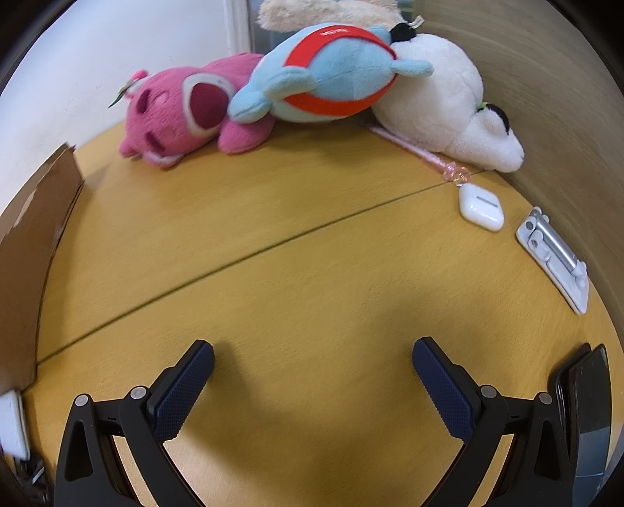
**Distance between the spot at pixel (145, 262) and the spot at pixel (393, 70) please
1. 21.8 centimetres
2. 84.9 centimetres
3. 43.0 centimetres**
1.

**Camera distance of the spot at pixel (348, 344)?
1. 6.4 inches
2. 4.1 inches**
2.

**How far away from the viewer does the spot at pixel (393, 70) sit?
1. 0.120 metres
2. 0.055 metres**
1.

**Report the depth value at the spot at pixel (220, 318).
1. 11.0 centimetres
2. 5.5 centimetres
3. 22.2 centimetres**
1.

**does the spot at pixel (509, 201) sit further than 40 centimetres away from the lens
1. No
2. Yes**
1.

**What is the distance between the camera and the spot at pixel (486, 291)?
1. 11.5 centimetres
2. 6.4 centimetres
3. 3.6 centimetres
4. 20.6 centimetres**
1.

